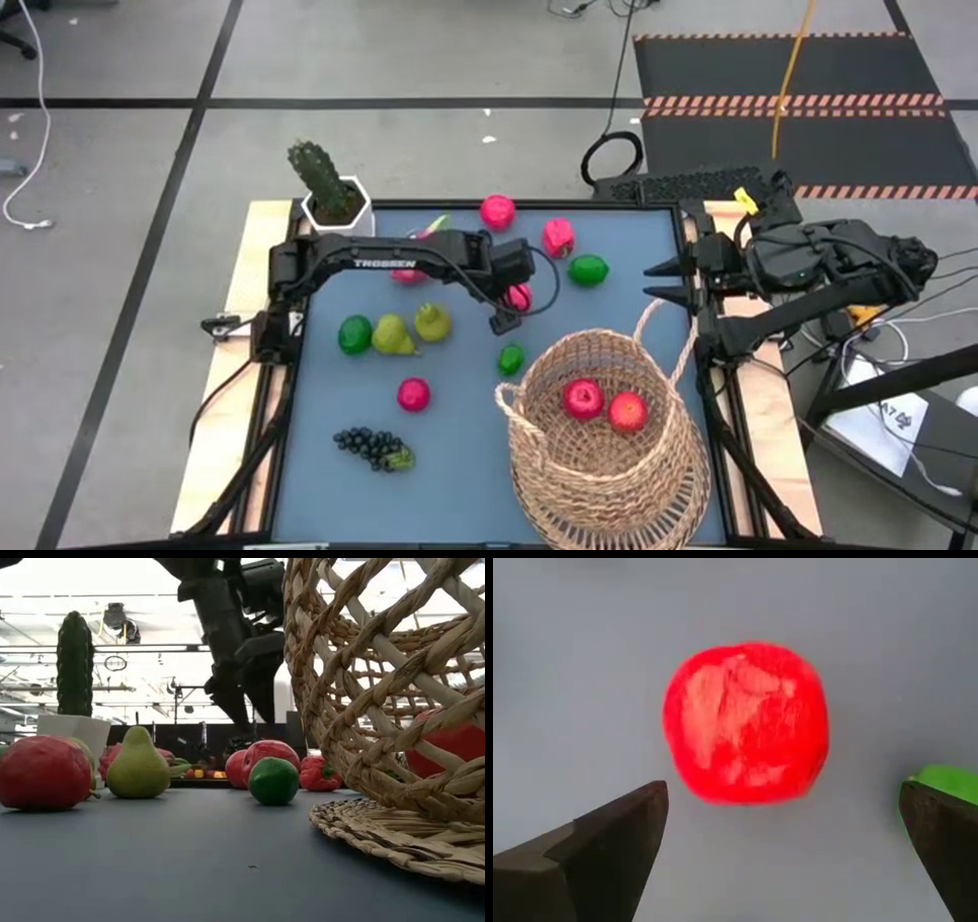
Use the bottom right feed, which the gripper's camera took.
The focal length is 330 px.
<question>The red apple @ (x=746, y=723): offset from the fingertips, in the hand frame, in centimetres? Number only. Positive means right and down and forward.</question>
<answer>-1.3, -2.0, 2.3</answer>
<question>How close are the fingertips to the small green lime @ (x=959, y=786), distance-wise, in centimetres? Number only.</question>
<answer>10.6</answer>
